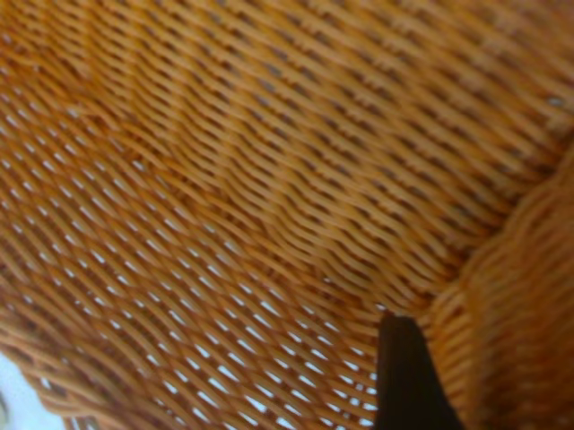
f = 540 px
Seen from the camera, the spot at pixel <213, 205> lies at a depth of 20.3 cm.
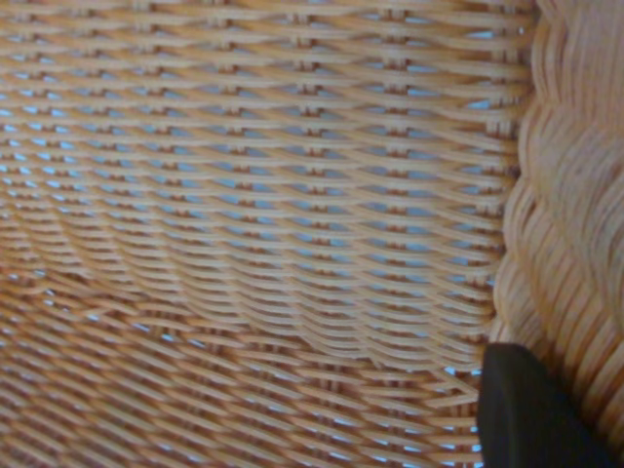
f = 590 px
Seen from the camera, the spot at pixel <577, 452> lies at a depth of 8.6 cm.
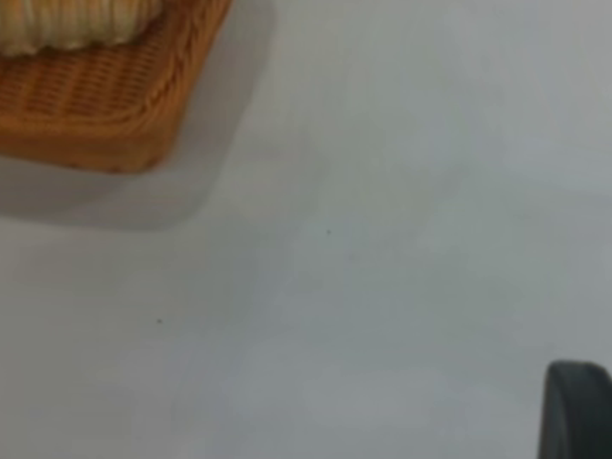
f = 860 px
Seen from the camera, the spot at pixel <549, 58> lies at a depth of 54.2 cm.
